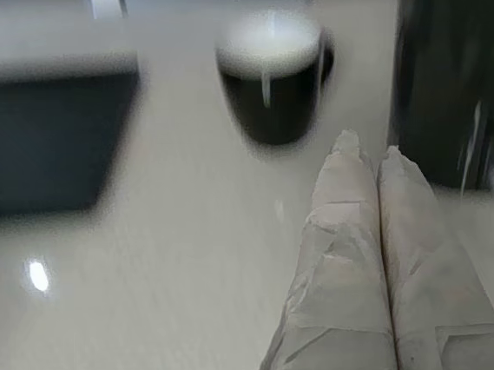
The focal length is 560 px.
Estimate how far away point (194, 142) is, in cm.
47.8
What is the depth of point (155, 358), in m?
0.337
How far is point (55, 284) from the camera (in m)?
0.372
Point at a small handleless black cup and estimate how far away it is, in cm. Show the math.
Position in the image: (274, 75)
Edges: (219, 65), (322, 88)
Apparent span = sqrt((322 - 219)^2 + (88 - 65)^2) = 106 px
Physical span ≈ 8.4 cm
Distance = focal length * physical span / apparent span = 560 * 8.4 / 106 = 44.4 cm
